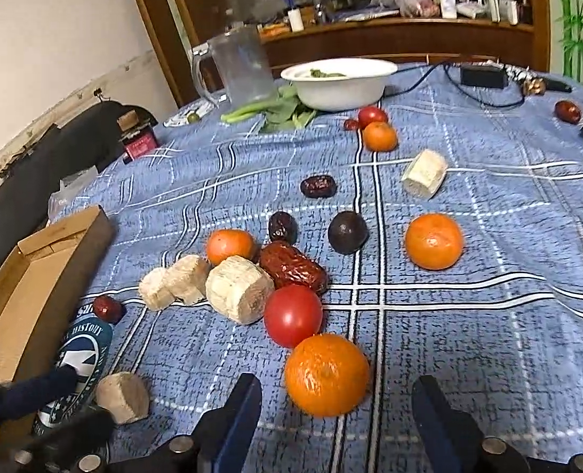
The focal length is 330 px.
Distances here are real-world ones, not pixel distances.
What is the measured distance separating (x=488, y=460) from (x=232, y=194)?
0.289 metres

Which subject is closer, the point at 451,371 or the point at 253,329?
the point at 451,371

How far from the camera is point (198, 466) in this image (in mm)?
64

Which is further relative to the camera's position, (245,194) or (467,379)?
(245,194)

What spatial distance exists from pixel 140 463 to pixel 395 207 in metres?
0.207

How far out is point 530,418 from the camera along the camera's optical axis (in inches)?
3.77

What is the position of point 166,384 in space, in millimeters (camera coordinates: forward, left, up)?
(168, 76, -83)

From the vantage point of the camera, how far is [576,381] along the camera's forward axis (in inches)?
3.78

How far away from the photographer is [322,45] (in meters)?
0.901

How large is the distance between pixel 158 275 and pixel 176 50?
5.065 feet

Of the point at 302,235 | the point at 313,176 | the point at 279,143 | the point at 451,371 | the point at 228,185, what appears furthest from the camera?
the point at 279,143

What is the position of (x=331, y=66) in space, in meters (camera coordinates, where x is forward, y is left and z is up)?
(0.447, -0.051, 0.260)

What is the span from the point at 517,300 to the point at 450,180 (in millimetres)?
116

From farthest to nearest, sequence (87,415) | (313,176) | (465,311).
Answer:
1. (313,176)
2. (465,311)
3. (87,415)

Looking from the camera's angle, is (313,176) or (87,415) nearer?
(87,415)

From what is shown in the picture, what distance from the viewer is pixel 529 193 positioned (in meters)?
0.202

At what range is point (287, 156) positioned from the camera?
0.336 meters

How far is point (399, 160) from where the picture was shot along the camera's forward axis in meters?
0.276

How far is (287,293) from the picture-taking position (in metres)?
0.163

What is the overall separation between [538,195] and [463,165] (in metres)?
0.071

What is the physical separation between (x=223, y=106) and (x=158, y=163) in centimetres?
23.1

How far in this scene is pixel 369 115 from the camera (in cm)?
32.8

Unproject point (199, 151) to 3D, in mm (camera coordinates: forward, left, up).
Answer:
(429, 127, 120)
